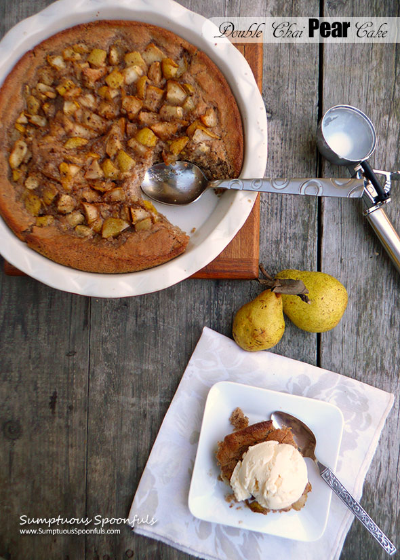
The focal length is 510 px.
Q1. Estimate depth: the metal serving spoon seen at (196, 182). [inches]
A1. Maybe 18.7 inches.

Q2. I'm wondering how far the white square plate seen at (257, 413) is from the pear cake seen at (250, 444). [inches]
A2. Just about 1.4 inches.

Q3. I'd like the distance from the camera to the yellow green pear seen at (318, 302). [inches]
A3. About 19.6 inches.

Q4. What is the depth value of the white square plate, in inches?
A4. Maybe 20.5 inches.

